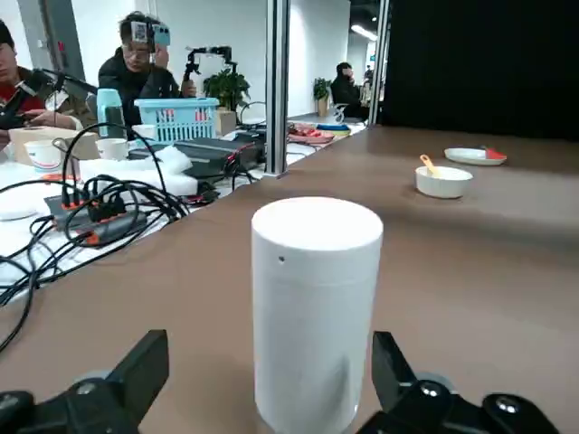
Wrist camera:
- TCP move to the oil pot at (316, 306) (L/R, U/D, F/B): 19 mm to the right / 17 mm up / 9 mm back
